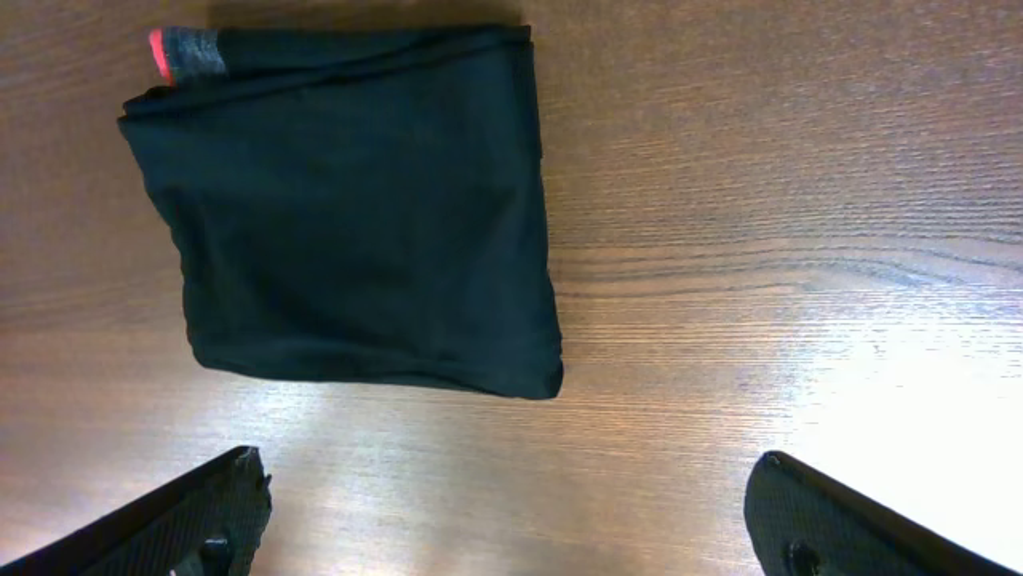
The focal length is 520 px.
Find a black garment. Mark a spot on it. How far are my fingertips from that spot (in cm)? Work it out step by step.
Where the fingertips would meet: pixel (505, 476), depth ~ 9.5 cm
Black garment: pixel (336, 149), depth ~ 29.7 cm
Ahead = object depth - fingertip depth = 29.7 - 9.5 = 20.2 cm
Right of the fingertips ~ -9.8 cm
Down from the fingertips ~ -11.3 cm
Distance = sqrt(ahead**2 + right**2 + down**2) = sqrt(20.2**2 + (-9.8)**2 + (-11.3)**2) = 25.1 cm
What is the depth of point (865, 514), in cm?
6.8
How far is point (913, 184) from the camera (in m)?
0.23
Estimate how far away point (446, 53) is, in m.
0.26
